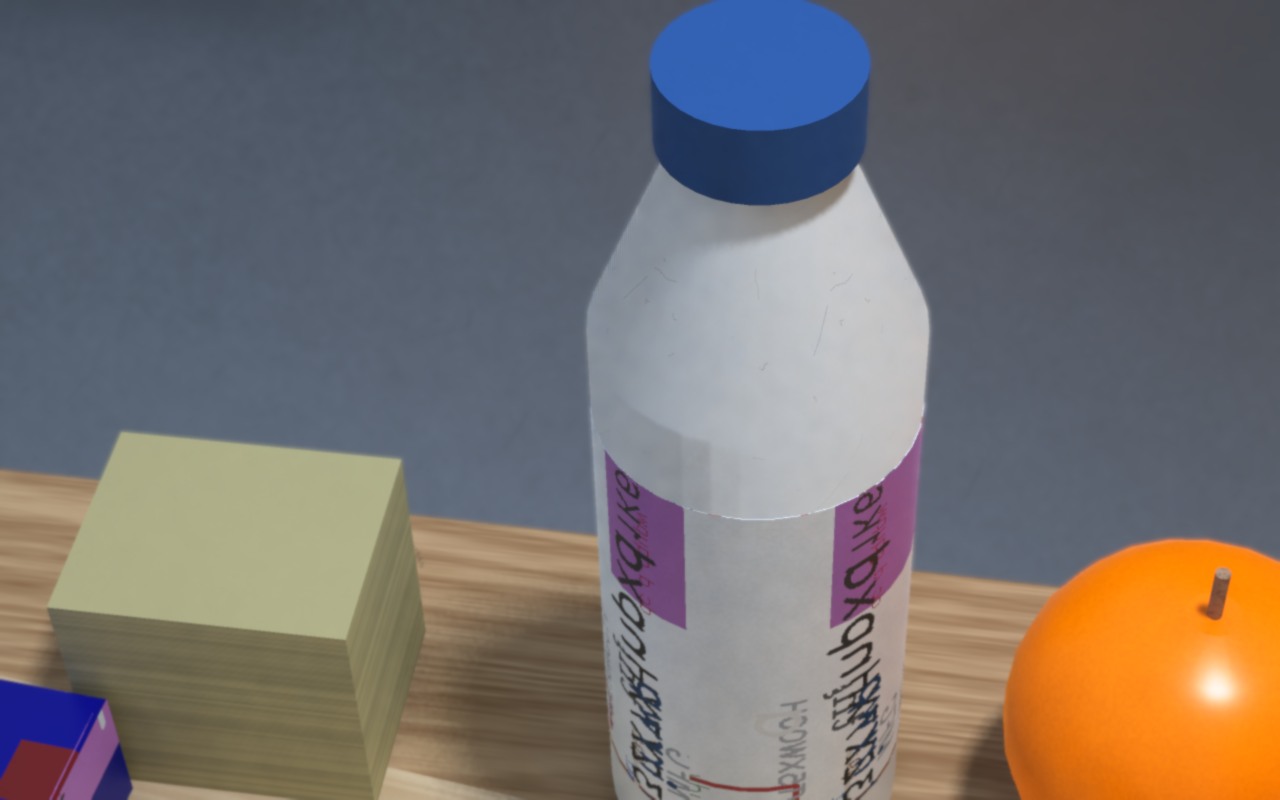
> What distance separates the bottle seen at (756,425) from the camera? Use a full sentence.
The z-distance from the camera to the bottle seen at (756,425) is 350 mm.
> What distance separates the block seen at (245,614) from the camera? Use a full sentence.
The z-distance from the camera to the block seen at (245,614) is 414 mm.
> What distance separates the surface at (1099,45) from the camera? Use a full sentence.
The z-distance from the camera to the surface at (1099,45) is 1878 mm.
